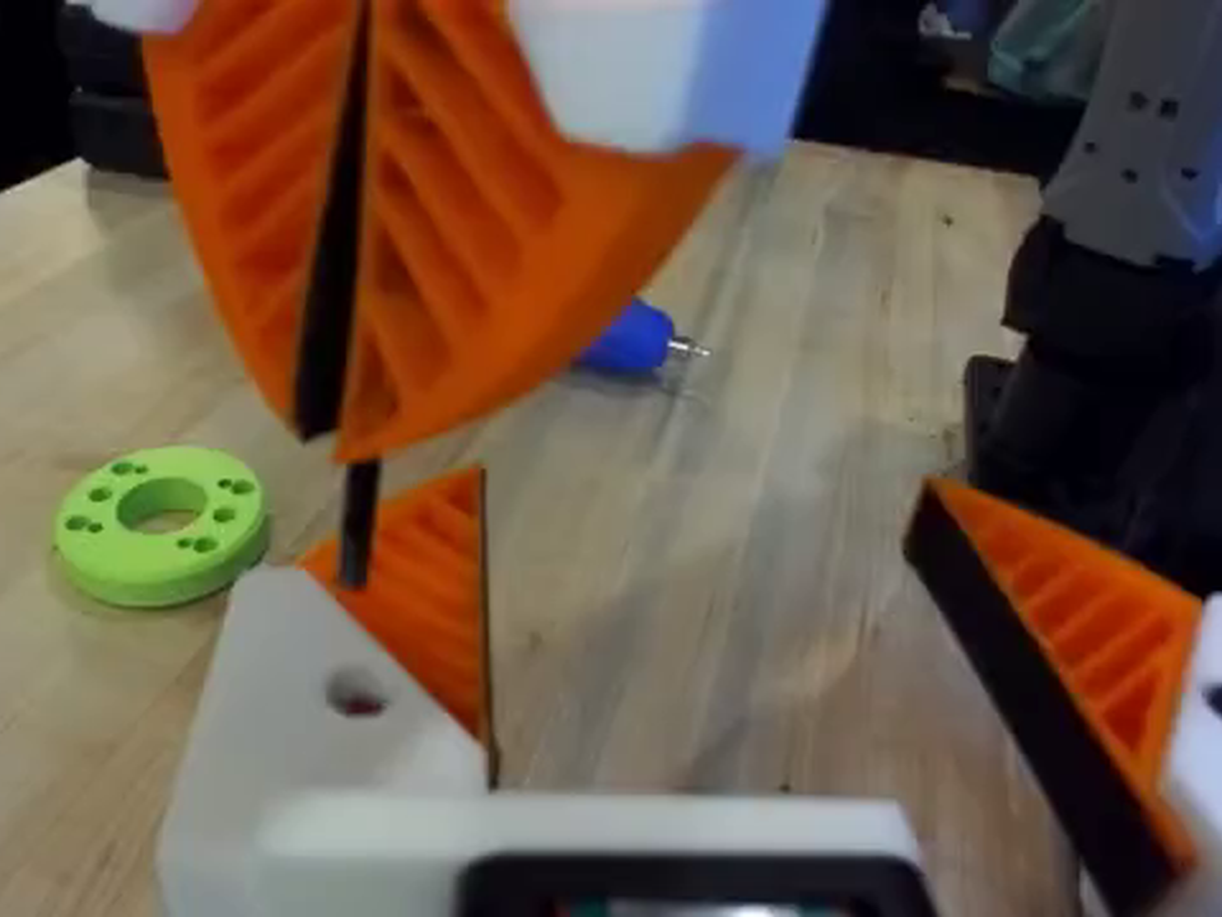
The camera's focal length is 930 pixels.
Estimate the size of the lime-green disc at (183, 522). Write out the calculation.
Actual size ≈ 8.6 cm
Opposite edges: (54, 545), (265, 509)
Size in the image = √((265 - 54)² + (545 - 509)²) = 214 px
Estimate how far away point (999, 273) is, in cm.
67.6
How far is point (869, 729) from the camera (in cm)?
34.9
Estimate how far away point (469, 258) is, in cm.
12.1
